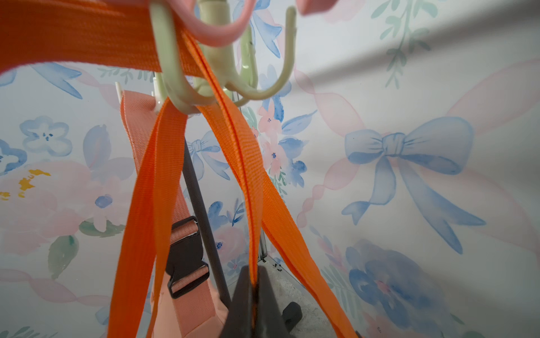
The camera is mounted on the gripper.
Pixel (172, 267) is less than 0.44 meters from camera, true?
[A] Yes
[B] No
Answer: A
From the camera, how far is pixel (275, 54)?
[A] 0.392 meters
[B] 0.244 meters
Answer: A
camera to pixel (481, 89) distance pls
[A] 0.088 meters
[B] 0.020 meters
[C] 0.042 meters
[D] 0.184 meters
Answer: D
From where the camera stands, is pixel (82, 210) or pixel (430, 230) closer?
[A] pixel (82, 210)
[B] pixel (430, 230)
Answer: B
Please tell me the depth of pixel (109, 235) as seen from the camera.
[A] 0.101 meters
[B] 0.440 meters
[C] 0.211 meters
Answer: B
Estimate depth: pixel (312, 235).
[A] 0.163 meters
[B] 0.442 meters
[C] 0.269 meters
[D] 0.728 meters
Answer: B
